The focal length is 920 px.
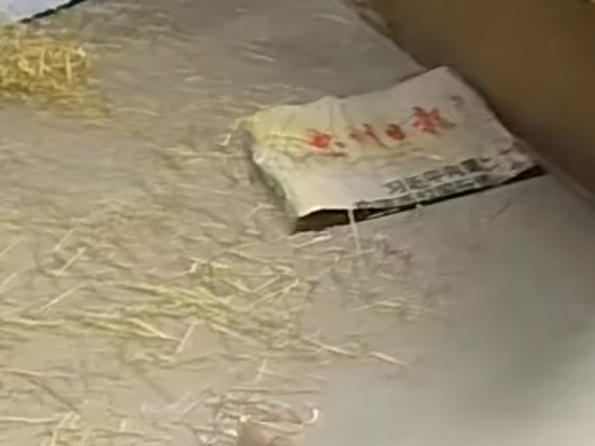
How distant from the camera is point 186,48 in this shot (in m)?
0.830

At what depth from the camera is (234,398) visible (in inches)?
20.59

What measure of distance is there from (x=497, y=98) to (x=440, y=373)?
0.924 feet

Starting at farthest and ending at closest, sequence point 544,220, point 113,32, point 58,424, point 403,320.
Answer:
1. point 113,32
2. point 544,220
3. point 403,320
4. point 58,424

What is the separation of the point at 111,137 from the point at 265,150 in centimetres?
12.4

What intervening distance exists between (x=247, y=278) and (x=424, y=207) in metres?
0.151

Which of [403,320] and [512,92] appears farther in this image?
[512,92]

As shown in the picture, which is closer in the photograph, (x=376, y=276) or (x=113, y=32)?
(x=376, y=276)

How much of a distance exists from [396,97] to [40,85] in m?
0.296

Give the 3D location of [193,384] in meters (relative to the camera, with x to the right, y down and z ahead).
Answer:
(-0.060, 0.093, 0.531)

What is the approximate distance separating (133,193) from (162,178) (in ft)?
0.089

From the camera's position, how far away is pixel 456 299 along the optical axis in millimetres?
600

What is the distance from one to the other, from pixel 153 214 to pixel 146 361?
0.454ft

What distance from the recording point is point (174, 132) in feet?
2.370

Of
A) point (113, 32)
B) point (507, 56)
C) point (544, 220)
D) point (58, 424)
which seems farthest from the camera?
point (113, 32)

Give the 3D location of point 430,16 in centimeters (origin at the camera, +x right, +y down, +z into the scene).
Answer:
(11.9, -18.4, 82.1)

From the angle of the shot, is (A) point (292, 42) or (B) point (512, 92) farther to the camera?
(A) point (292, 42)

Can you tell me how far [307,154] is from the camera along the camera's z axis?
0.694m

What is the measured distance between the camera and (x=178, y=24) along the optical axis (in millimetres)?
857

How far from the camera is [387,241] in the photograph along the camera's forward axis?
2.094 feet

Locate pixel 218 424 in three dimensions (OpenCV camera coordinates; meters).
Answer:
(-0.043, 0.111, 0.506)

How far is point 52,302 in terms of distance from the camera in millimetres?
572

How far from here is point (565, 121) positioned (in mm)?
689
